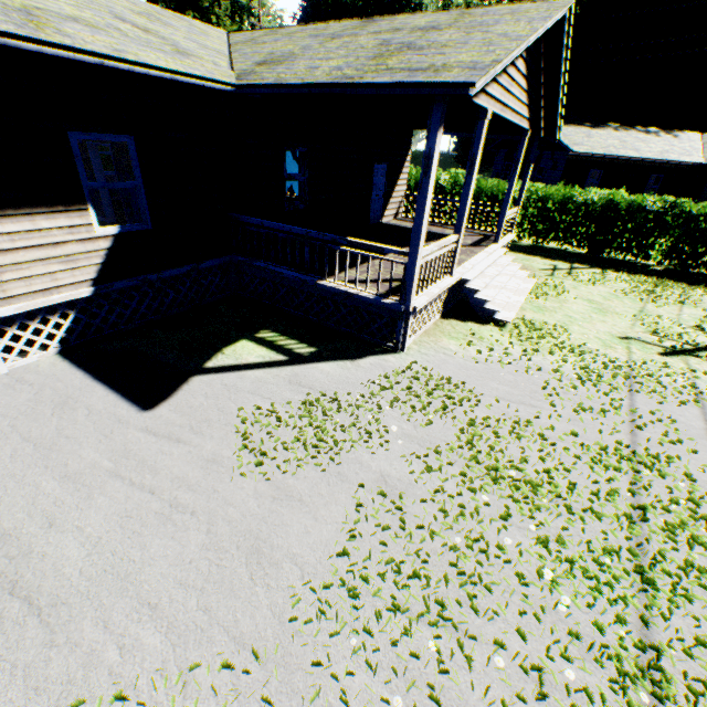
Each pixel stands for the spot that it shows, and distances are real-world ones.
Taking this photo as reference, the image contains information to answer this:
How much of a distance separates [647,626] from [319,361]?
5495mm

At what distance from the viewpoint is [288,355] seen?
703 centimetres

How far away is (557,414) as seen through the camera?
5934 millimetres

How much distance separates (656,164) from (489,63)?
98.8 feet

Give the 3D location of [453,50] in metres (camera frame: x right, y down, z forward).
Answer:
(1.63, -4.94, 5.75)

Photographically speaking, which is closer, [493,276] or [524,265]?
[493,276]

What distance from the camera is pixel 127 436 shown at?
4855mm

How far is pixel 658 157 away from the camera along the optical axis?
2414cm

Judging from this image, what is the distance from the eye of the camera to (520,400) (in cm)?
625

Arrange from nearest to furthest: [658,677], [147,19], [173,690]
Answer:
[173,690]
[658,677]
[147,19]

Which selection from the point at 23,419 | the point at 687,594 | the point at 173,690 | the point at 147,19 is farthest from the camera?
the point at 147,19

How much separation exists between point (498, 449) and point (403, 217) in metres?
13.7

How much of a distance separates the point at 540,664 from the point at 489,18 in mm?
10546

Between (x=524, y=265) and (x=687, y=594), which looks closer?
(x=687, y=594)

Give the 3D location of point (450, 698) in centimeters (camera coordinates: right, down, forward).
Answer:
(75, 269, 275)

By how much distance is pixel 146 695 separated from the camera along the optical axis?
2.64 m

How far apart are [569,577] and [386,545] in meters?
1.87

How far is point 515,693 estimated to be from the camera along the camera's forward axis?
9.21 feet

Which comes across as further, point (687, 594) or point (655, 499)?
point (655, 499)

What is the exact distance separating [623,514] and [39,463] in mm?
7210

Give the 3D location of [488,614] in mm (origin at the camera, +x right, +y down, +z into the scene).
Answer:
(1255, 2422, 3277)

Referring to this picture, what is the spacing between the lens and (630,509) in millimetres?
4402

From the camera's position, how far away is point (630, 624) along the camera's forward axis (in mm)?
3289
